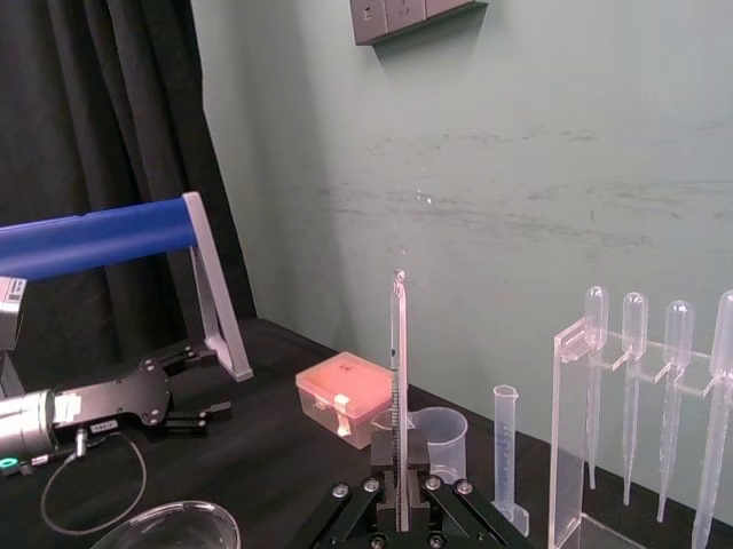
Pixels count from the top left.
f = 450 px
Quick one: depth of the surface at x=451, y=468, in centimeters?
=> The camera is 40.4 cm from the surface at x=451, y=468.
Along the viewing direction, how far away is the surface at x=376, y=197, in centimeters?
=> It's roughly 95.8 cm from the lens.
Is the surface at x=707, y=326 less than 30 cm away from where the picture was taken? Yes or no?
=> no
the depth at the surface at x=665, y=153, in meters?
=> It's about 0.537 m away.
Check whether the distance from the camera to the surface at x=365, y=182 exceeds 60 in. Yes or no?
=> no
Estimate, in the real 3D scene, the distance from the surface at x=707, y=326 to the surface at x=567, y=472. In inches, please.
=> 14.2 in or so.
